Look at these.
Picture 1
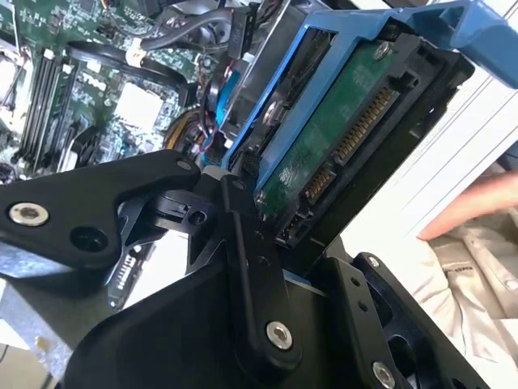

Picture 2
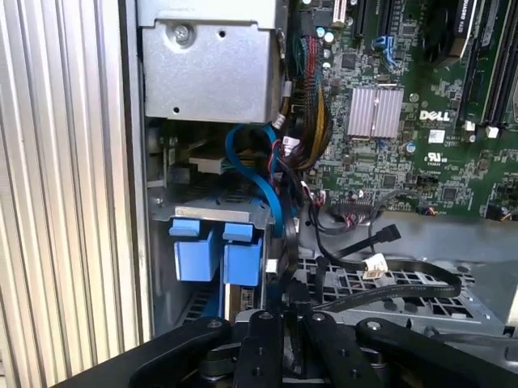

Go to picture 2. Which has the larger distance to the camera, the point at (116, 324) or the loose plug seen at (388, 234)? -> The point at (116, 324) is more distant.
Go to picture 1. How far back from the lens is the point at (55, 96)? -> Looks like 0.349m.
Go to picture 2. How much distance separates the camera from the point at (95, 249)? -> 0.377m or so.
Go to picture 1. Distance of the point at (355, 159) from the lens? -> Maybe 0.093m.
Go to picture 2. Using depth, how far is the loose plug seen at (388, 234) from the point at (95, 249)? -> Close to 0.324m.
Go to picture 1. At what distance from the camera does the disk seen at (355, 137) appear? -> 0.094m.
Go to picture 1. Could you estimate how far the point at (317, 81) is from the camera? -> Maybe 0.119m.
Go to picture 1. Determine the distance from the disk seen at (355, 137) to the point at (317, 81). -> Estimated: 0.036m.
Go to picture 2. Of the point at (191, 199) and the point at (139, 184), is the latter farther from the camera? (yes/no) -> No.
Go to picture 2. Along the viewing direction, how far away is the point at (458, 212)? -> Approximately 0.307m.
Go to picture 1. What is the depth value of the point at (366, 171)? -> Around 0.094m.
